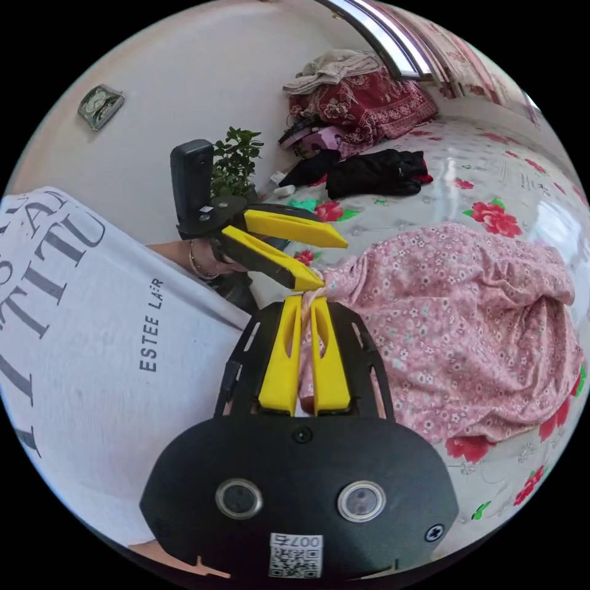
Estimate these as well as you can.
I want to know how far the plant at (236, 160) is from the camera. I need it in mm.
574 mm.
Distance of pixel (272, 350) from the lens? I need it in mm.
79 mm.
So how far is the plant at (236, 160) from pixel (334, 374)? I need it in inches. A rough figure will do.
33 in.
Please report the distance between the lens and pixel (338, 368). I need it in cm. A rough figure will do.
7 cm.
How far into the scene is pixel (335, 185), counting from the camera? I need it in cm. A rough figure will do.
51 cm.
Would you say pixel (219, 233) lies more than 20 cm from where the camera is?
No.
